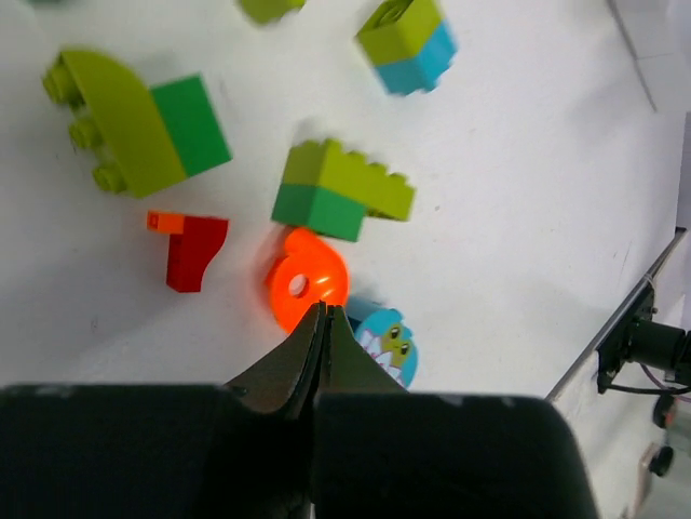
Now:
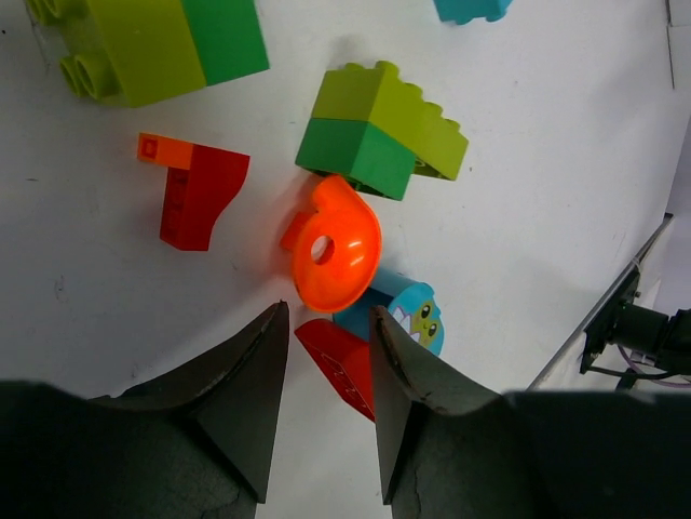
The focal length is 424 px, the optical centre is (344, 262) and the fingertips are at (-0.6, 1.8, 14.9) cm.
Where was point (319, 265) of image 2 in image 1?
[299, 298]
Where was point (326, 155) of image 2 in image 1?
[291, 212]
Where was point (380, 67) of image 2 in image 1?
[327, 143]
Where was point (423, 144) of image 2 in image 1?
[371, 196]
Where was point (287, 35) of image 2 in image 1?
[255, 126]
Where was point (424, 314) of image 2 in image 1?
[393, 335]
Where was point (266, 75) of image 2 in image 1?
[237, 160]
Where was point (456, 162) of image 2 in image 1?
[405, 207]
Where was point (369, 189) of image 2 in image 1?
[330, 235]
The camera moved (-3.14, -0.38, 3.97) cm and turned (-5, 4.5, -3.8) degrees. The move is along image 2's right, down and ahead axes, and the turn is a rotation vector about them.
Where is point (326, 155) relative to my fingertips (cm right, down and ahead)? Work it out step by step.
Match in image 1: (291, 212)
Lens distortion: small
Corrected for the turn = (291, 212) rotated by (5, -4.5, 3.8) degrees = (261, 168)
Disparity in x = 261 - 326 = -65 px
Pixels from centre = 261 - 344 = -83 px
Depth = (focal length * move right - pixels from centre * move ahead) / disparity = (424 * (-3.14) - (-83) * 3.97) / (-65) = (-1331.36 - (-329.51)) / (-65) = -1001.85 / (-65) = 15.4 cm
Right of the camera = (x - centre x) * depth / focal length = (326 - 344) * 15.4 / 424 = -0.7 cm
Down from the camera = (y - centre y) * depth / focal length = (155 - 262) * 15.4 / 424 = -3.9 cm
From the fingertips = (right, down, depth) - fingertips = (-0.7, -3.9, 15.4) - (-0.6, 1.8, 14.9) = (-0.1, -5.7, 0.5) cm
Between the fingers? no
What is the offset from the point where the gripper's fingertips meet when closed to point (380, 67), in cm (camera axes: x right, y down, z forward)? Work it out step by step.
Match in image 1: (327, 143)
Lens distortion: small
Corrected for the turn = (327, 143) rotated by (5, -4.5, 3.8) degrees = (302, 99)
Disparity in x = 302 - 380 = -78 px
Pixels from centre = 302 - 344 = -42 px
Depth = (focal length * move right - pixels from centre * move ahead) / disparity = (424 * (-3.14) - (-42) * 3.97) / (-78) = (-1331.36 - (-166.74)) / (-78) = -1164.62 / (-78) = 14.9 cm
Right of the camera = (x - centre x) * depth / focal length = (380 - 344) * 14.9 / 424 = 1.3 cm
Down from the camera = (y - centre y) * depth / focal length = (67 - 262) * 14.9 / 424 = -6.9 cm
From the fingertips = (right, down, depth) - fingertips = (1.3, -6.9, 14.9) - (-0.6, 1.8, 14.9) = (1.9, -8.7, 0.0) cm
Between the fingers? no
